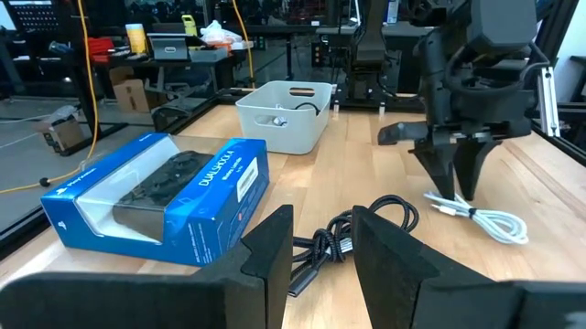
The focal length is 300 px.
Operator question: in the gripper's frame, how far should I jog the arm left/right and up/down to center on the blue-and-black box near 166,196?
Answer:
left 144mm; down 76mm
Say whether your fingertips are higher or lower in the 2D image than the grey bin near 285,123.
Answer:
lower
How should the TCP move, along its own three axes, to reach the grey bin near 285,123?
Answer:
left 29mm; down 47mm; forward 401mm
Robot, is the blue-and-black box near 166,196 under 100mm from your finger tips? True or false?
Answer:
false
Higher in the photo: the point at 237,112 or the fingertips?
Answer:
the point at 237,112
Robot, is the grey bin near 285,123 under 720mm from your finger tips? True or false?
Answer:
true
